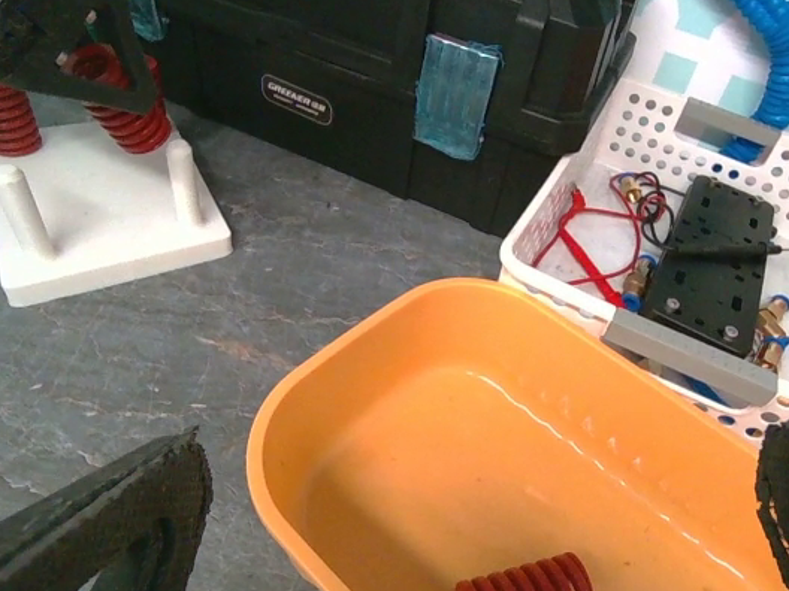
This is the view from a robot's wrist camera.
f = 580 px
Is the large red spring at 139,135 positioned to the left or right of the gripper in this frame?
left
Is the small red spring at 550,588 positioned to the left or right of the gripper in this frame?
right
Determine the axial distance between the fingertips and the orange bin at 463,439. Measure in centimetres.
15.5 centimetres
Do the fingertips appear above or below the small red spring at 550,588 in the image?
above
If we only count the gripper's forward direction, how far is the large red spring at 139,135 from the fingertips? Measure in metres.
0.226 metres
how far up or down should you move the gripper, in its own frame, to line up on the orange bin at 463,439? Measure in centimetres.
down by 14.6 centimetres
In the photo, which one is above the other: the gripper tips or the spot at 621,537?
the gripper tips
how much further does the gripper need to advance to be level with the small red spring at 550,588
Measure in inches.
2.9 inches
